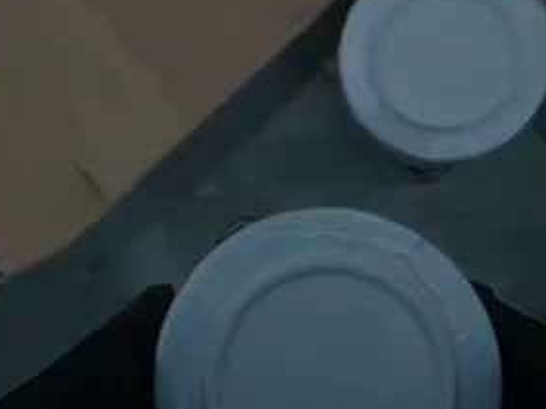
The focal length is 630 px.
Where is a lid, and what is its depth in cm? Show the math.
Position in the image: (328, 355)
Endpoints: (157, 376), (498, 376)
Size in pixels = 498 - 157 = 341 px
True size ≈ 4.3 cm
Distance from the camera = focal length × true size / size in pixels = 630 × 4.3 / 341 = 7.9 cm
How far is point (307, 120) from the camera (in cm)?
24.5
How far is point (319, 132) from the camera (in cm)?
24.5
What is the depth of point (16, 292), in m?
0.185
